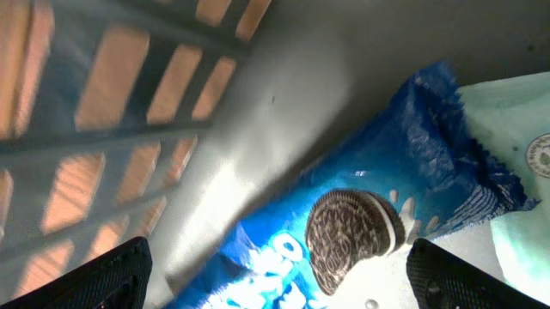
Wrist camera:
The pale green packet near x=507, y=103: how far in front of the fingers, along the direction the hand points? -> About 1.0 in along the axis.
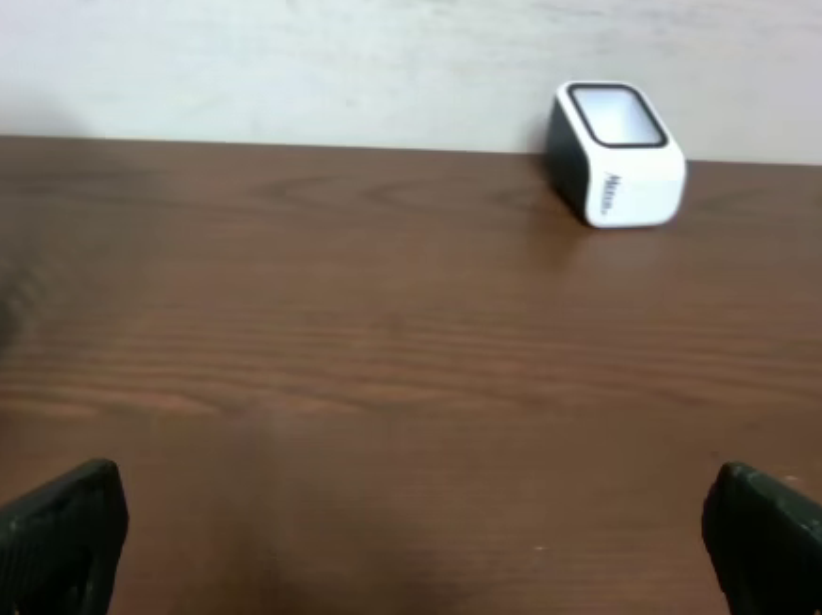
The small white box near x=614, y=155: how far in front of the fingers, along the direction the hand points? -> About 16.1 in along the axis.
